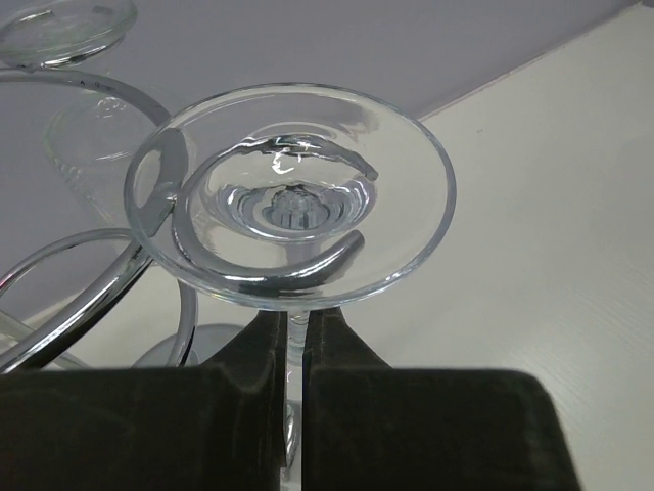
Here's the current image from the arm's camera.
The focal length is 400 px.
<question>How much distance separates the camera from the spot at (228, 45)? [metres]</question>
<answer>0.305 metres.</answer>
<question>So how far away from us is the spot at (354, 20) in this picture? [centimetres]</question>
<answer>35.1 centimetres.</answer>
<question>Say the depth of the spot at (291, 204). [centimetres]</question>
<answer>14.1 centimetres.</answer>
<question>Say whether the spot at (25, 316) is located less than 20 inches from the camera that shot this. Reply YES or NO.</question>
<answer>YES.</answer>
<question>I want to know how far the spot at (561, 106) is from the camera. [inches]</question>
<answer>18.3 inches.</answer>
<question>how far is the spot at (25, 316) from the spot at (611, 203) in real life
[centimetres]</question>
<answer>55.1 centimetres.</answer>
